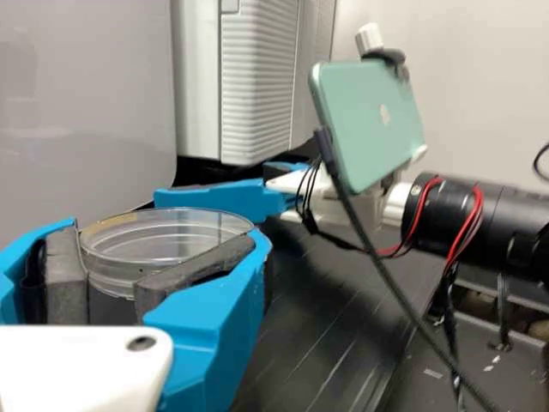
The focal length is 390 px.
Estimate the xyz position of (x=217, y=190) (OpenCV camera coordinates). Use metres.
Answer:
(-0.044, -0.010, 0.318)

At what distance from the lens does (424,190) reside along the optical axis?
0.249m

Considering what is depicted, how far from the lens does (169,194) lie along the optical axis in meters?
0.327

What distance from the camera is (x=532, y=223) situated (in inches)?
8.71

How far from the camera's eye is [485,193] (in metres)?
0.239

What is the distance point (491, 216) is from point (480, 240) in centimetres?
1.6

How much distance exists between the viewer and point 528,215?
22.3 cm

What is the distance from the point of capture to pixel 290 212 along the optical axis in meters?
0.316

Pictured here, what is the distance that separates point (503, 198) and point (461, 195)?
2.3 cm

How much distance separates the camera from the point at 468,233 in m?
0.234

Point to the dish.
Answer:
(166, 234)

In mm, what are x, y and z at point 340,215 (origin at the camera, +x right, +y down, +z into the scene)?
(51, 10, 285)

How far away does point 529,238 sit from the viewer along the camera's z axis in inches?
8.69
